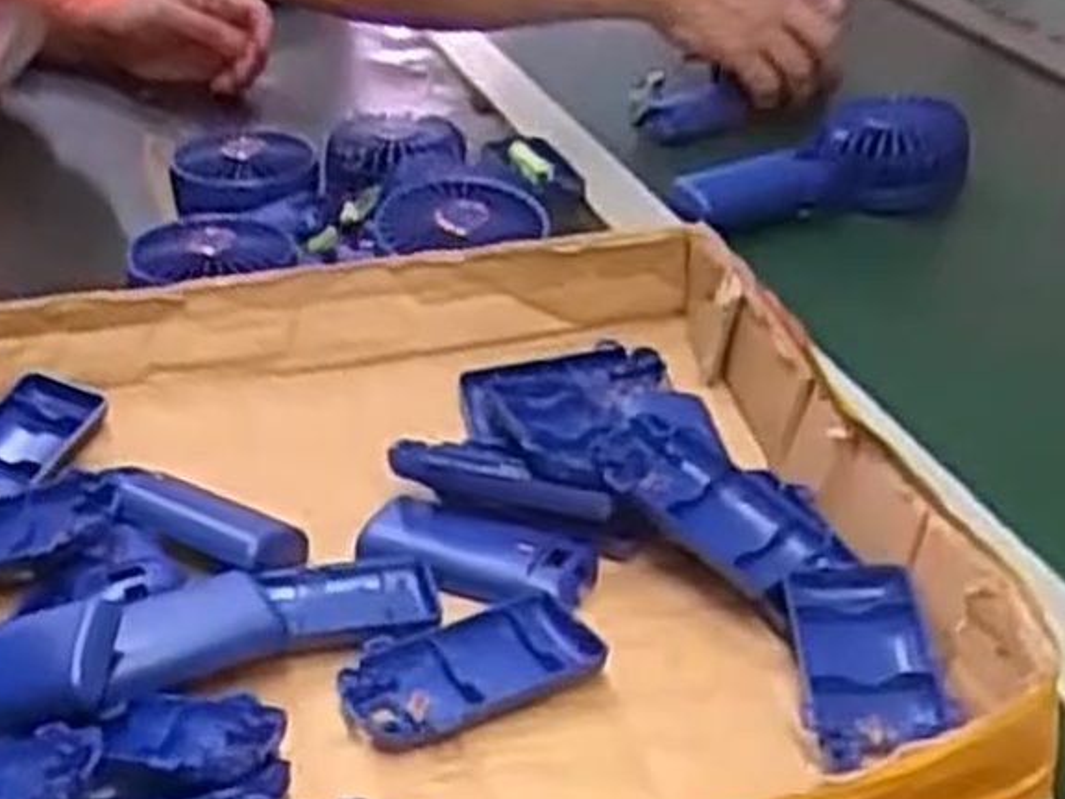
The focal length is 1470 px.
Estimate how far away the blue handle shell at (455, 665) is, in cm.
53.6
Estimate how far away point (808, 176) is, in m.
0.847
